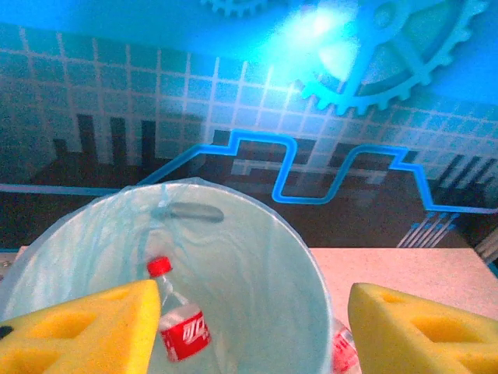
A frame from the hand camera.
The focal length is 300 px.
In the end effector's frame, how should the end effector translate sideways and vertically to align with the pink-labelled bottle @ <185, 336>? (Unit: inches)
To center the pink-labelled bottle @ <185, 336> on the tool axis, the gripper moves 3 in left and 11 in down.

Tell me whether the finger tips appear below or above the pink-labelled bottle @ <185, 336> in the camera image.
The finger tips appear above the pink-labelled bottle @ <185, 336> in the camera image.

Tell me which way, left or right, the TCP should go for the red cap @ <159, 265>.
Left, I think.

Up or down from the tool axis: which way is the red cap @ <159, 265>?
To aim directly at the red cap @ <159, 265>, the end effector must shift, in its own frame, down.

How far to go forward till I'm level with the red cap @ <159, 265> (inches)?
It's 10 in.

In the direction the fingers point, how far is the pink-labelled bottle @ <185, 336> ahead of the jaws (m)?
Looks like 0.19 m.

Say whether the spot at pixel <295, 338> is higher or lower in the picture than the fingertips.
The spot at pixel <295, 338> is lower in the picture.

